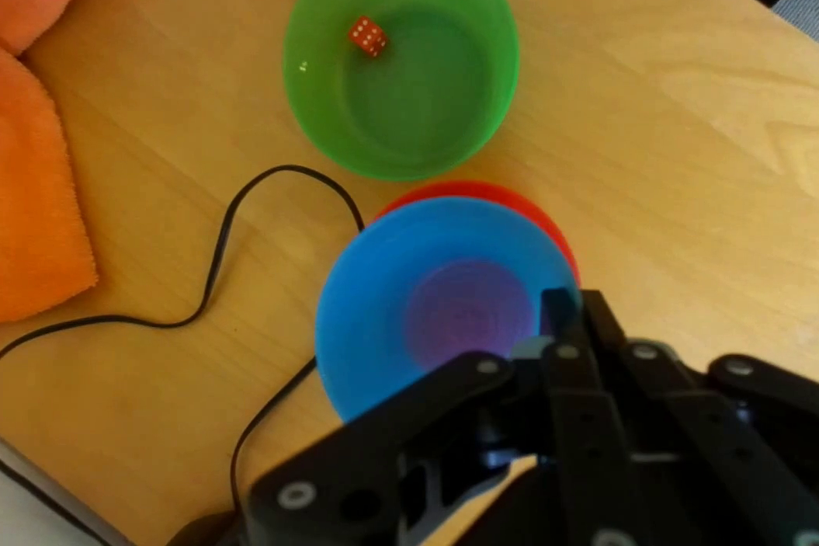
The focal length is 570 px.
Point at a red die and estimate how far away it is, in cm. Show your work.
Location: (368, 37)
Endpoints: (354, 24), (382, 49)
Apparent size = √((382 − 354)² + (49 − 24)²) = 38 px
Actual size ≈ 2.0 cm
Depth = focal length × actual size / apparent size = 570 × 2.0 / 38 = 30.0 cm
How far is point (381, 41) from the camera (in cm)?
31.8
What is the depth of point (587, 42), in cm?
31.7
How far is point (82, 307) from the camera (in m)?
0.363
